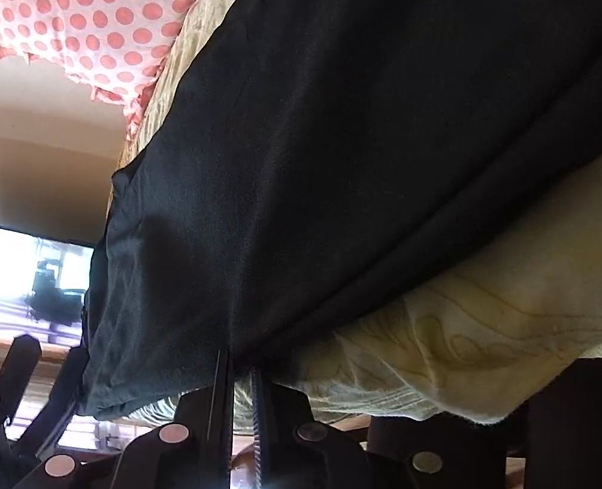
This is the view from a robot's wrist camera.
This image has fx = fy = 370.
Operator: nearer the camera? pixel column 362, row 27 or pixel column 188, row 42
Robot: pixel column 362, row 27
Operator: From the camera, how far is pixel column 293, row 288? No need to be exact. Spell it out.
Robot: one hundred eight millimetres
Operator: How far away does pixel column 426, row 325 sit from the point where this was shot? No need to be exact. Spell it out.
Robot: seventy-nine millimetres
Operator: Give an estimate of the distance between pixel column 362, row 27 and pixel column 293, row 288. No need to be exact. Spell it out.
Robot: eighty millimetres
Operator: How far is pixel column 452, row 22 from me, looking through this camera? No need to be exact. Spell it out.
Robot: seventy-two millimetres
Operator: what is distance between pixel column 399, row 118 and pixel column 452, row 22
No need to be exact. Spell it out.
Robot: thirty millimetres
Operator: what is distance of pixel column 399, row 118 to the camera
No need to be exact. Spell it out.
Robot: eighty-five millimetres
Operator: So how far away from us is pixel column 325, row 333 in this picture? No need to be exact. Spell it out.
Robot: one hundred four millimetres
